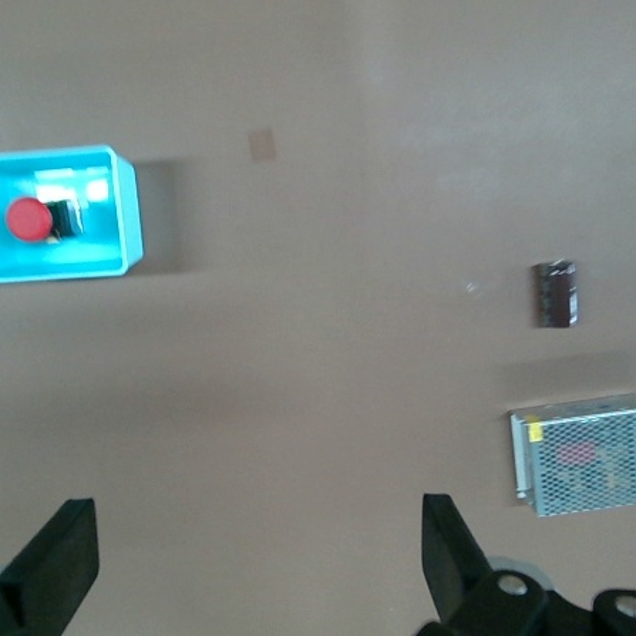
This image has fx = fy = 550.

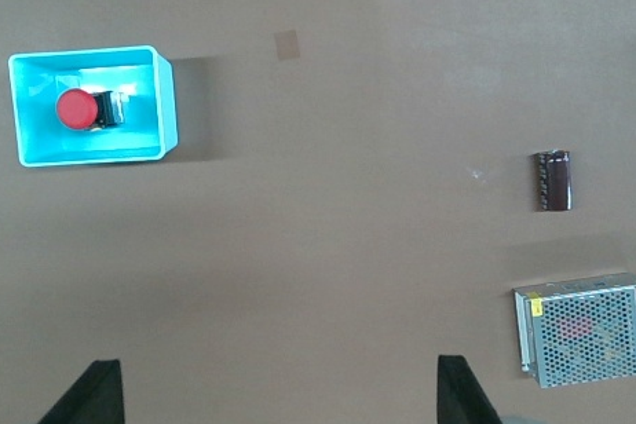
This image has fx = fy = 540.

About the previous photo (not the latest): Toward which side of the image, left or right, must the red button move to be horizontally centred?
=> right
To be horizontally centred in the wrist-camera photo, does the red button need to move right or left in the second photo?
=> right
